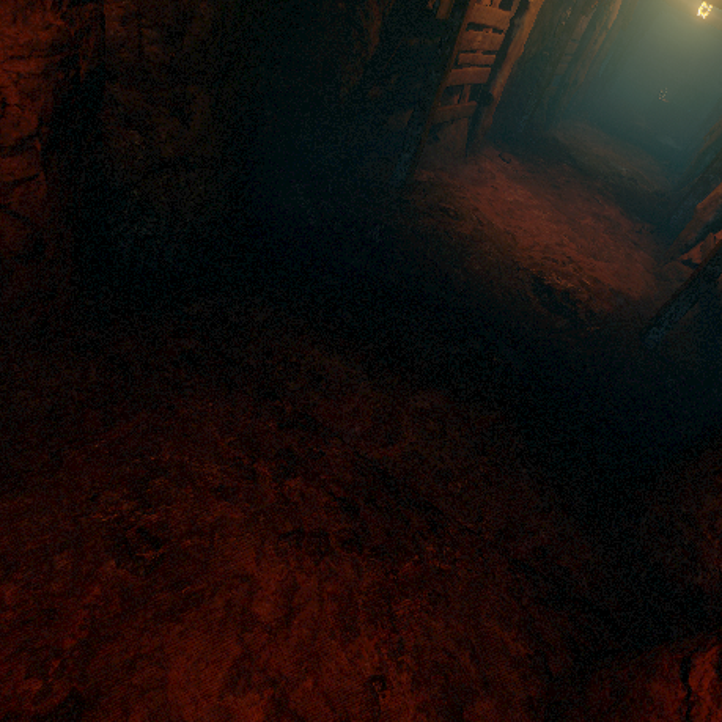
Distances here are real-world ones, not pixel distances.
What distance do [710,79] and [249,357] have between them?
97.1ft

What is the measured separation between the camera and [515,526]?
363 cm

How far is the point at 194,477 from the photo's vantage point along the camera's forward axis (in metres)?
3.29

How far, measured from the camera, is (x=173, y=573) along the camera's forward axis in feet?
9.35

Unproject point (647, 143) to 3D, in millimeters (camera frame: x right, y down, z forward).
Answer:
(10958, -8258, 18380)

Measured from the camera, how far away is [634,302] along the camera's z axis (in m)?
7.23

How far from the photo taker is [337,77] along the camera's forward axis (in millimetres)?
6099

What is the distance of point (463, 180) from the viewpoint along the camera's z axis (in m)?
8.89

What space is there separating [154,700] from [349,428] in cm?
208

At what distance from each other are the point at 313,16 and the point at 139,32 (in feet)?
7.30

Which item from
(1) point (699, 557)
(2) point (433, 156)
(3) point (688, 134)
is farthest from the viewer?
(3) point (688, 134)

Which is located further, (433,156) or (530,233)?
(433,156)

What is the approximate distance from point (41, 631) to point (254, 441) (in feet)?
4.89

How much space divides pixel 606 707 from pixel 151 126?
4.78 meters

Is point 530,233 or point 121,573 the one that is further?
point 530,233

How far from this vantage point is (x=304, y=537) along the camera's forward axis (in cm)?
312

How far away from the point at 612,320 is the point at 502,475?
380 cm

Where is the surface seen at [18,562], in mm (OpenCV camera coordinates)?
(-1692, 1012, 2684)

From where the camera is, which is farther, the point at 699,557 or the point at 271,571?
the point at 699,557

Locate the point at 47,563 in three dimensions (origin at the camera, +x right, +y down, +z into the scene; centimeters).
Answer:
(-159, 105, 274)

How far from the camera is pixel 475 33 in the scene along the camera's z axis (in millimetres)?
7101

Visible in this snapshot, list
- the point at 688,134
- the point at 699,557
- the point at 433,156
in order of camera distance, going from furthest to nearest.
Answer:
the point at 688,134
the point at 433,156
the point at 699,557

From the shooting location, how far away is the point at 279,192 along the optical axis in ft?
20.1
